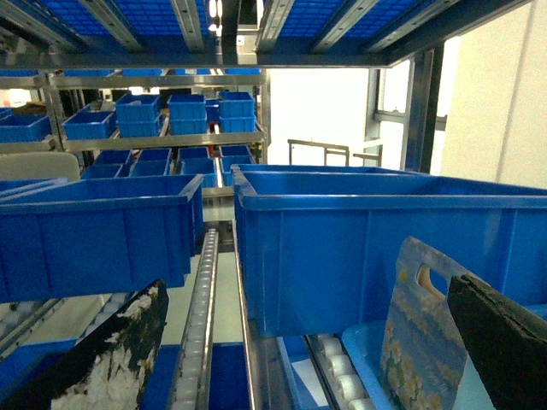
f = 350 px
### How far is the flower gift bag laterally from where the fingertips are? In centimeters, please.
right: 10.2

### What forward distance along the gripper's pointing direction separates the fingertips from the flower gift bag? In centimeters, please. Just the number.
9.2

